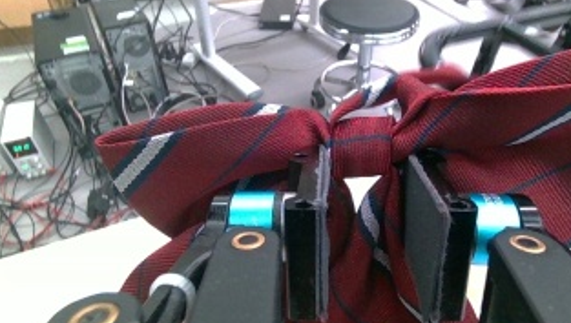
the point at x=185, y=95 minus the point at x=51, y=55 depth: 0.43 m.
depth of the point at x=252, y=181: 0.10 m.
lens-to-point at x=66, y=190 distance: 1.27 m.
